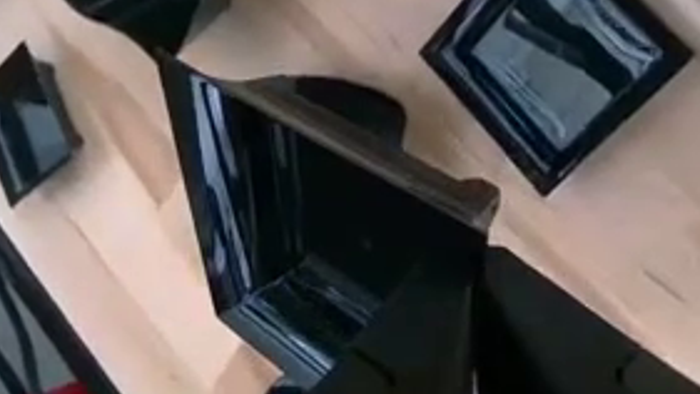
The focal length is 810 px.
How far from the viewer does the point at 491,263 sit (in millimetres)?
98

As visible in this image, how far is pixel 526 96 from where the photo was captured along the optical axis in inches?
9.63

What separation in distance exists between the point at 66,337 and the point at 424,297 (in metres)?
0.388

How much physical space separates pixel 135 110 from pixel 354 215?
272 millimetres

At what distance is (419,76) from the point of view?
0.910 ft

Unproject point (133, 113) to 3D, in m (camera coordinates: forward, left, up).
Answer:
(0.372, 0.098, 0.038)

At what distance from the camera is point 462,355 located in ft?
0.247

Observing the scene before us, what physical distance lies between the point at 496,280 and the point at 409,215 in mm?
23

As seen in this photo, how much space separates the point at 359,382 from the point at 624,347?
0.081ft

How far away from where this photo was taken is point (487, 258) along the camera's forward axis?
100mm

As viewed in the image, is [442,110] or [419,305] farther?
[442,110]

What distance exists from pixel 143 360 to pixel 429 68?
0.709 feet

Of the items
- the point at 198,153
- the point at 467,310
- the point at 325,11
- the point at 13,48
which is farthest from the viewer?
the point at 13,48

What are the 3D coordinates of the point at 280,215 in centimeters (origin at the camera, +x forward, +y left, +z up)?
(13.2, 1.1, -0.3)

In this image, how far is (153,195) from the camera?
375 millimetres

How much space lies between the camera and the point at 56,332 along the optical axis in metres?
0.441

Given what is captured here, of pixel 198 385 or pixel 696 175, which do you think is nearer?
pixel 696 175

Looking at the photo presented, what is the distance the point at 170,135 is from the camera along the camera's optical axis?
360mm

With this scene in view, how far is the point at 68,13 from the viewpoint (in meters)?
0.387

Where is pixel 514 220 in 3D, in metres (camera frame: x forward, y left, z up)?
(0.267, -0.055, -0.008)

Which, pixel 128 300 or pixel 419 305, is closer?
pixel 419 305

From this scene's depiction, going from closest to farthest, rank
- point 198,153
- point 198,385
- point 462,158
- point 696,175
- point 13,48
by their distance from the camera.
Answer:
point 198,153, point 696,175, point 462,158, point 198,385, point 13,48
